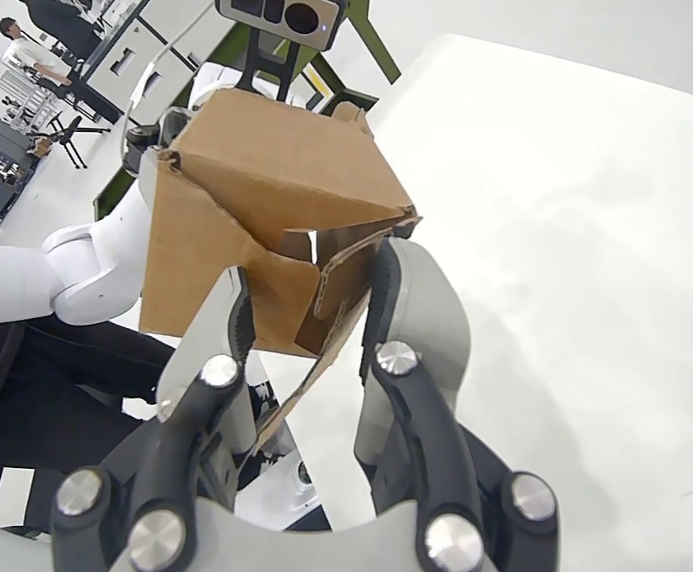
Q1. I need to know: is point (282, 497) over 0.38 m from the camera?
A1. Yes

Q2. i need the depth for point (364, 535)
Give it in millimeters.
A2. 63 mm

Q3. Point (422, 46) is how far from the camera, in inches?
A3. 62.3 in

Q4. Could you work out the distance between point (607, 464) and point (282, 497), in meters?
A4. 0.604 m

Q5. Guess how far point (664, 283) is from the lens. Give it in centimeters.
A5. 35.4 cm

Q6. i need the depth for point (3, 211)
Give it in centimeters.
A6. 340.2 cm

